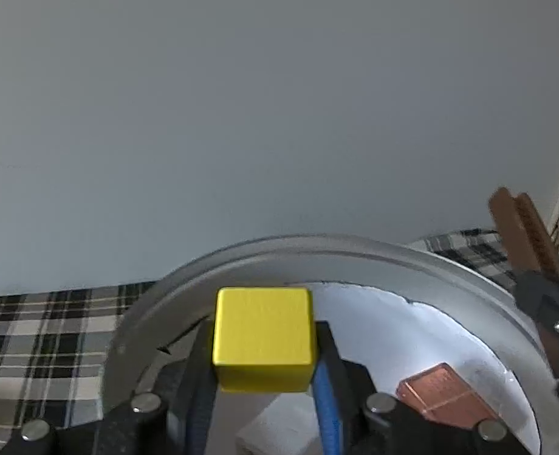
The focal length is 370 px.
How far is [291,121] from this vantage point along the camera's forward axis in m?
0.32

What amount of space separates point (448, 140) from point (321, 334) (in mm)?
363

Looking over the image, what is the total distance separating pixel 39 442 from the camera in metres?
0.05

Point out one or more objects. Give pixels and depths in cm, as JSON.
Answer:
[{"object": "comb", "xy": [521, 229], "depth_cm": 15.1}, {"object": "pink flat box", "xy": [448, 396], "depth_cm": 19.7}, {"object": "yellow cube", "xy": [264, 338], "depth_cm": 9.5}, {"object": "round grey basin", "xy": [335, 259], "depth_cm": 30.2}, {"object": "white plug adapter", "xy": [274, 444], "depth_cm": 16.5}]

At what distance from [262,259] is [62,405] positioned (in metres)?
0.18

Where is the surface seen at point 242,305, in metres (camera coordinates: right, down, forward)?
(-0.010, 0.021, 0.100)

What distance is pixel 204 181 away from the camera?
31.5cm

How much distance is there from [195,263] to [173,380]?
165mm

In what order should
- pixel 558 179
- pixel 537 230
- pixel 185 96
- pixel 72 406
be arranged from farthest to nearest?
1. pixel 558 179
2. pixel 185 96
3. pixel 72 406
4. pixel 537 230

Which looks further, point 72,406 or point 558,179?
point 558,179

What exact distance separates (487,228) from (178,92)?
1.476ft

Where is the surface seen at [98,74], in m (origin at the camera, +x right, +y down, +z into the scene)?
(-0.138, -0.119, 0.246)

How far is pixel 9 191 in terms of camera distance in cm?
25.6

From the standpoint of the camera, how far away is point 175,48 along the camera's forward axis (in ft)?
0.84

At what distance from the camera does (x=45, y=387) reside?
20.5 cm

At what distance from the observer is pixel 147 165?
29.2 cm

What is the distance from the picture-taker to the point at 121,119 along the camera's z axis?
0.27 meters

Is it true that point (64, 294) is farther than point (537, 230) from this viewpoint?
Yes
